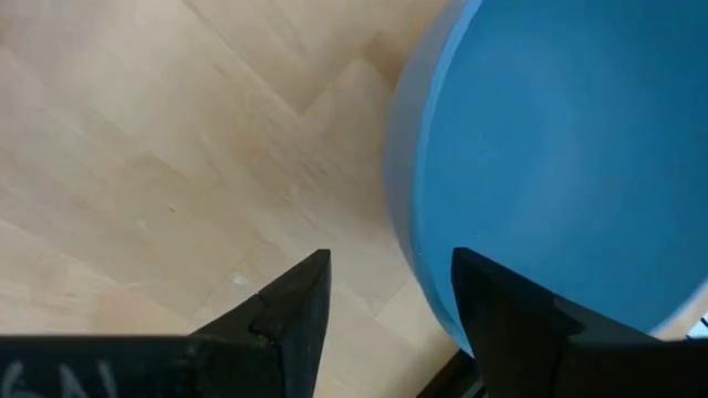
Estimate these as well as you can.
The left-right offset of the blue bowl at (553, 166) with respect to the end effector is 8.0 centimeters right.
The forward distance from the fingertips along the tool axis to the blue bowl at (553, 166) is 6.2 centimeters.
